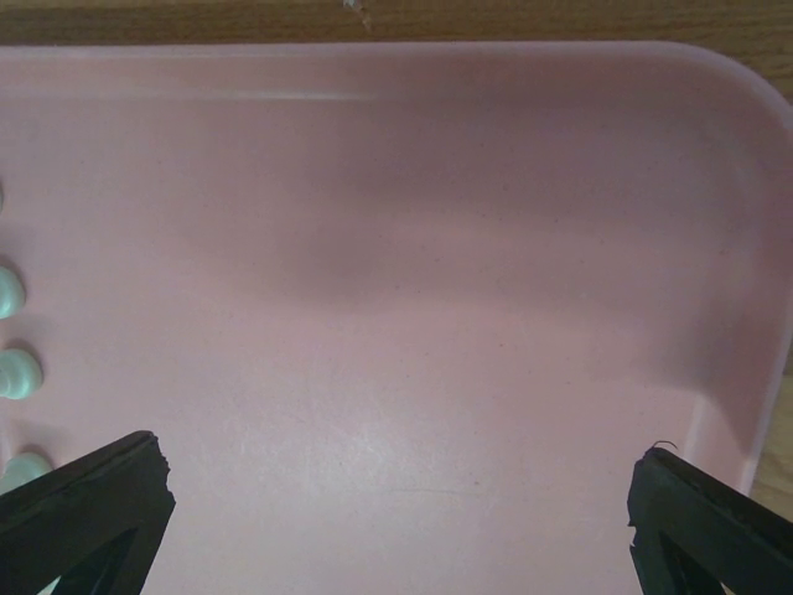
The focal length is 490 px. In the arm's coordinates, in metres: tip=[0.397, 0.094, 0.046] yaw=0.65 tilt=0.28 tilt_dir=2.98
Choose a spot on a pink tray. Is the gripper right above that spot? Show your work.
Pink tray: pixel (403, 291)
Where the gripper would land: (427, 397)
Gap right in the picture: about -0.006 m
Gap up in the picture: about 0.028 m
Picture right, in the arm's axes = (cos(yaw), sin(yaw)) = (cos(0.65), sin(0.65)) = (0.796, 0.605)
Picture up, in the arm's axes = (-sin(yaw), cos(yaw)) = (-0.605, 0.796)
Move = gap right * picture right + gap up * picture up = -0.006 * (0.796, 0.605) + 0.028 * (-0.605, 0.796) = (-0.022, 0.019) m
Target = tip + move = (0.397, 0.094) + (-0.022, 0.019) = (0.375, 0.113) m
Distance to move = sqrt((-0.022)^2 + 0.019^2) = 0.029 m
Lined up (within 0.02 m)? 0.029 >= 0.02, so no
